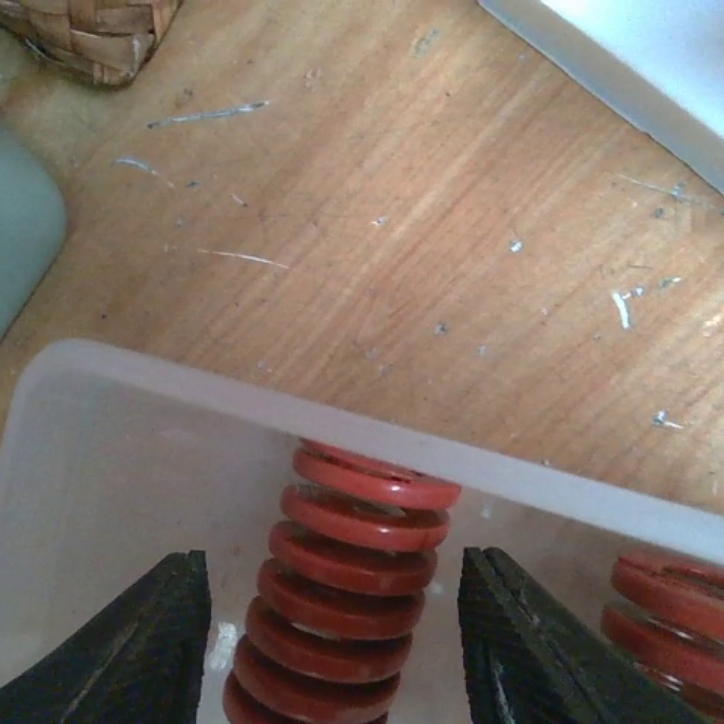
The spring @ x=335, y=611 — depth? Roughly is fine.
Estimated at 9 centimeters.
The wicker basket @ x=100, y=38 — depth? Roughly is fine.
Estimated at 13 centimeters.
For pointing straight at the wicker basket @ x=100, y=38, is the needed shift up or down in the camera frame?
Should be up.
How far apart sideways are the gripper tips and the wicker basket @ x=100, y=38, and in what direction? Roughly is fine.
5 centimeters to the left, more or less.
